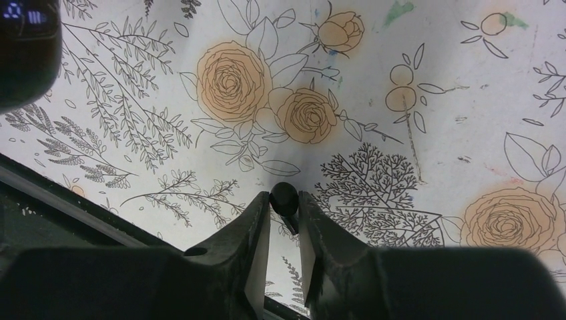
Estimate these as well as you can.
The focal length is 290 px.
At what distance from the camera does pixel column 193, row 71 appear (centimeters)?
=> Its depth is about 14.6 cm.
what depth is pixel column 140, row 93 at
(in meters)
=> It's about 0.158 m away.
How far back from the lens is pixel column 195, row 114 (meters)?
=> 0.154 m or so.
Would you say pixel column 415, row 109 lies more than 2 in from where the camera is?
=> Yes
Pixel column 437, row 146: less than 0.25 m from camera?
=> Yes
